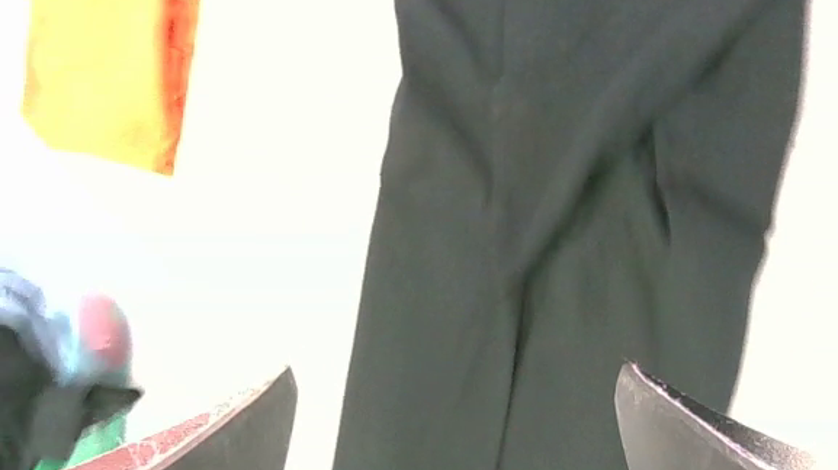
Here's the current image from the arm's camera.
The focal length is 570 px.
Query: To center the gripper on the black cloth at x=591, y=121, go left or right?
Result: right
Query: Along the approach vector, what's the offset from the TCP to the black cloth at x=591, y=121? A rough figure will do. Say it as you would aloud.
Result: twenty-three centimetres
